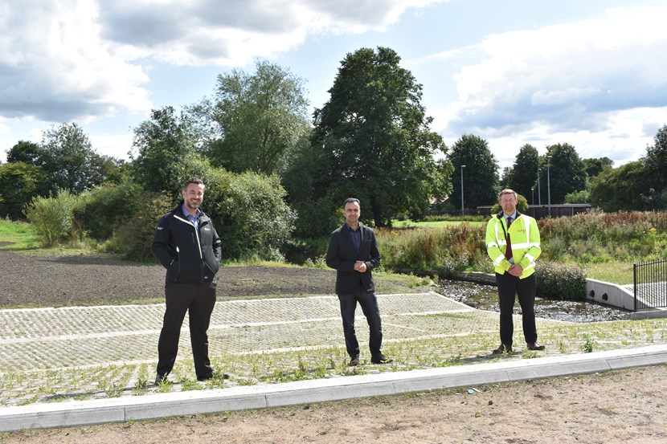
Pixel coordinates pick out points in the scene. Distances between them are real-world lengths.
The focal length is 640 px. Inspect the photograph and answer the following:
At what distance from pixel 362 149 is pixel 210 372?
39653 millimetres

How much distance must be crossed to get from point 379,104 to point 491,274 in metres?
20.6

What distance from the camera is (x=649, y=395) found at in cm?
568

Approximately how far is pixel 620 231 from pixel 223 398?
29867 mm

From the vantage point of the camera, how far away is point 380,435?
4766 mm

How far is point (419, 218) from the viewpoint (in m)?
54.6

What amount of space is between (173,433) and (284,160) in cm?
4316

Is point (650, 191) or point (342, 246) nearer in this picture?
point (342, 246)

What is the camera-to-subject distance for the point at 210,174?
29.6m

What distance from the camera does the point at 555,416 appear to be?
16.9 ft

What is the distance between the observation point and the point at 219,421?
17.0 ft

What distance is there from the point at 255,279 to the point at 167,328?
1383 cm

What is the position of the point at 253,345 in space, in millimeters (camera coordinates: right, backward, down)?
(-1413, -11258, 2186)

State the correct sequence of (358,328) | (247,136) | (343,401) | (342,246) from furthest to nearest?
(247,136) > (358,328) > (342,246) > (343,401)

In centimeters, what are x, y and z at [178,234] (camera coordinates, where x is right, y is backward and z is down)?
(-158, -651, 13)

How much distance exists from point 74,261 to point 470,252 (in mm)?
17686

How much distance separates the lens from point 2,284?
17.2m

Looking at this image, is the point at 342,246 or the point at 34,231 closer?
the point at 342,246

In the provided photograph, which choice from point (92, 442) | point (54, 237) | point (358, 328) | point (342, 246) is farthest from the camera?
point (54, 237)

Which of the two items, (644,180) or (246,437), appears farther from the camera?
(644,180)

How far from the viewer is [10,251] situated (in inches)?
1125

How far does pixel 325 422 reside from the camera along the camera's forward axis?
5105 millimetres

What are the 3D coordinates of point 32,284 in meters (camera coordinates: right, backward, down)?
(-8.16, -17.28, 1.70)
